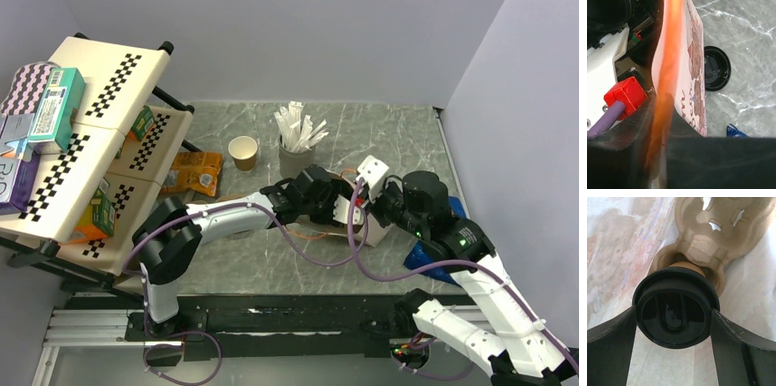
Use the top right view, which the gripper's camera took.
**For the next grasp on the loose black lid at (716, 68), shift left or shift right?**
right

**Distance from the jaw tips to the loose black lid at (716, 68) along the approach axis? Give it in cm. Roughly is fine.**
roughly 22 cm

